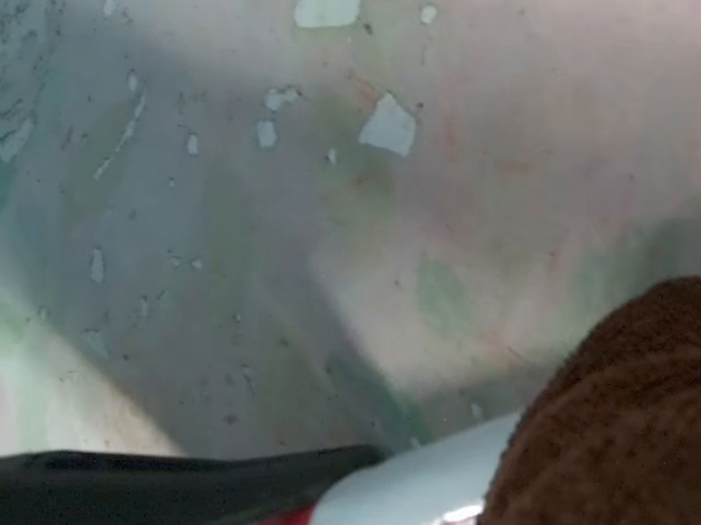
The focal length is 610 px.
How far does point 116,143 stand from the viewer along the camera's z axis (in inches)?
8.66

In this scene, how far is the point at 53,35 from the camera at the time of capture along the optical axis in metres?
0.242

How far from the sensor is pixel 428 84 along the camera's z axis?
0.133m

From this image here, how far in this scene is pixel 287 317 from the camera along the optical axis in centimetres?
17.1

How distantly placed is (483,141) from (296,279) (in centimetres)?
6.4

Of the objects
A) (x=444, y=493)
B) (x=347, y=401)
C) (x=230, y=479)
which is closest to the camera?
(x=444, y=493)

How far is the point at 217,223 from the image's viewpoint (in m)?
0.188

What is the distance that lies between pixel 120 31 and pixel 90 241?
0.215 ft

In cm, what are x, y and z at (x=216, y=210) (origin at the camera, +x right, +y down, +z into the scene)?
(-3.4, -1.4, 18.8)

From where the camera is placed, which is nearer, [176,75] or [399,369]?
[399,369]

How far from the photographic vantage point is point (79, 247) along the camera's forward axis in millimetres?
241

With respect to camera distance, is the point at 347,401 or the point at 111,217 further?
the point at 111,217

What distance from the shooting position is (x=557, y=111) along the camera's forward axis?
0.113m

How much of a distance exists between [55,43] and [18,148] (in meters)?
0.044

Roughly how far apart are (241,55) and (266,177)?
0.032 metres

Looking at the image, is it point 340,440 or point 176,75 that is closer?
point 340,440

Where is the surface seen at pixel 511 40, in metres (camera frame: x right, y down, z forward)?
(0.033, -0.043, 0.119)

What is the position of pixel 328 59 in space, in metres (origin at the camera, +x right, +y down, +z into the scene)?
(-0.004, -0.046, 0.153)

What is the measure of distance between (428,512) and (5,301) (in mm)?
223

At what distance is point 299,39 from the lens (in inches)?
6.28

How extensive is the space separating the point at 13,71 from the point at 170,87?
0.095 m

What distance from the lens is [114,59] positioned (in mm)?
217

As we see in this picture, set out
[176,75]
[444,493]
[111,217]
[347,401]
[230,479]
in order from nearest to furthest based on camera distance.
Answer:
[444,493], [230,479], [347,401], [176,75], [111,217]
